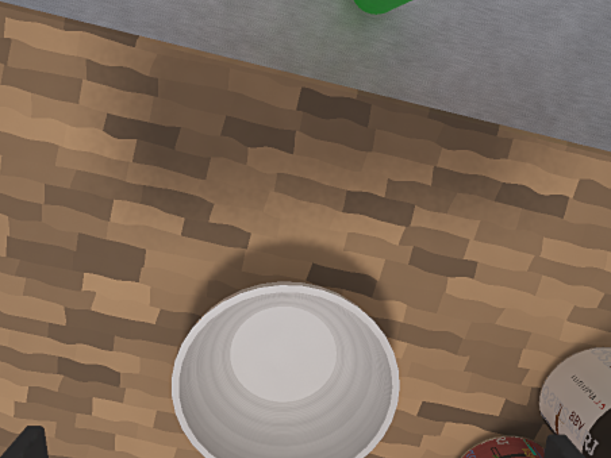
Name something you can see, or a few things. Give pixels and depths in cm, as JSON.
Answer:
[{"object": "bowl", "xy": [285, 384], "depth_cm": 28.1}]

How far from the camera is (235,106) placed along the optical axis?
24.9 centimetres

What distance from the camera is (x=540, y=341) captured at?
0.288 metres

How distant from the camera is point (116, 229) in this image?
0.259 m

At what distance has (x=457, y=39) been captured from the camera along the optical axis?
1.020 m

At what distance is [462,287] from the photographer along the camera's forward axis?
27.8 centimetres

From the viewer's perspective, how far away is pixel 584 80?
1052 mm
